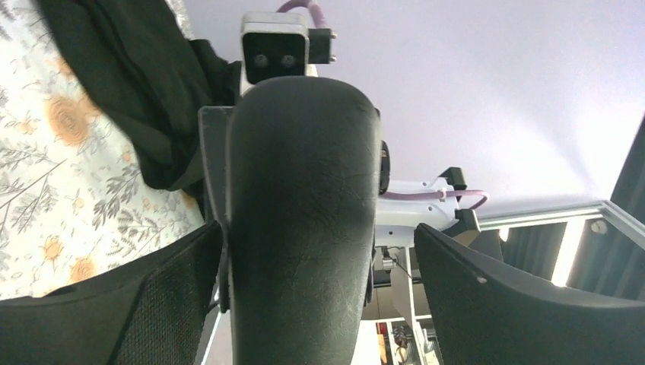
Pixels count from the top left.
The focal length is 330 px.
Prompt: Tell me how far it is between the point at (422, 169) and the point at (605, 264). Use cm. Roughly is fine. Don't use digits.
Response: two hundred fifty-eight centimetres

Prompt: How distant is the point at (57, 319) from the point at (475, 274) (cm)? Roughly is fine. Don't use digits.
Response: nine centimetres

Prompt: I'm checking: the point at (605, 264) further than 100 centimetres from the camera? (yes/no)
Response: yes

Prompt: Estimate the camera's range to the point at (475, 274). Use cm. Roughly is fine. Don't use digits.
Response: nine centimetres

